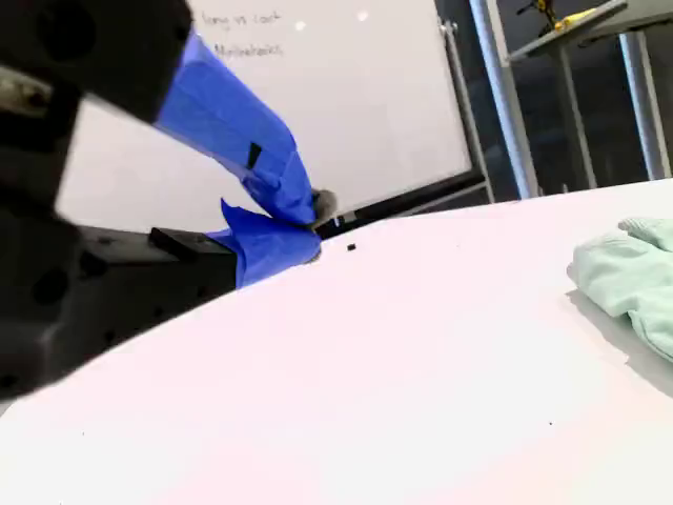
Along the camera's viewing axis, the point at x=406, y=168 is 83 centimeters out.
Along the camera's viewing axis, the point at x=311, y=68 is 74 centimeters out.
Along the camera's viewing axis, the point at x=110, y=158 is 61 centimeters out.
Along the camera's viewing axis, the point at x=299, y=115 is 73 centimeters out.
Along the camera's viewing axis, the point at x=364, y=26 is 78 centimeters out.
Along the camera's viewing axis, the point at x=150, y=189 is 63 centimeters out.
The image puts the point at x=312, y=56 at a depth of 74 centimeters.
